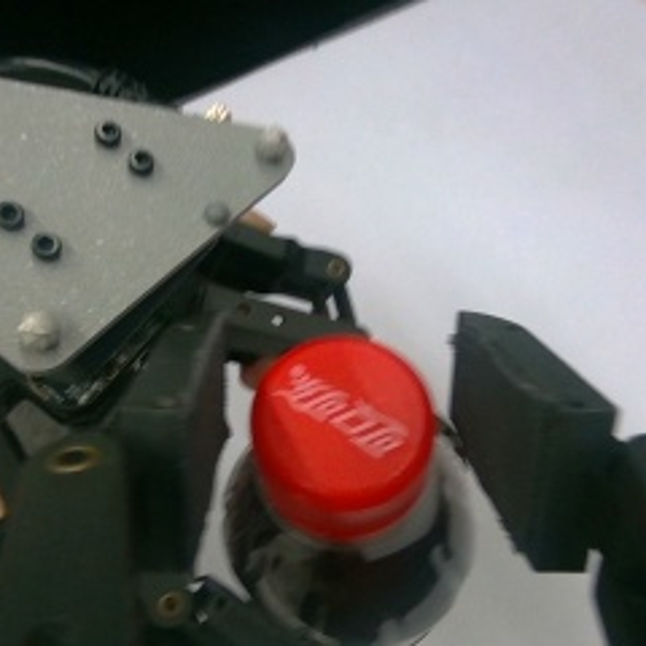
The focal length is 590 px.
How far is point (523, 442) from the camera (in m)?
0.078
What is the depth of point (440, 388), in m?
0.321
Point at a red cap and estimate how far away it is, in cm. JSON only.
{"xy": [343, 426], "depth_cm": 8.7}
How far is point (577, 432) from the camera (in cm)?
7.1
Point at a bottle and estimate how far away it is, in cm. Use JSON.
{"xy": [348, 526], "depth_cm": 8.4}
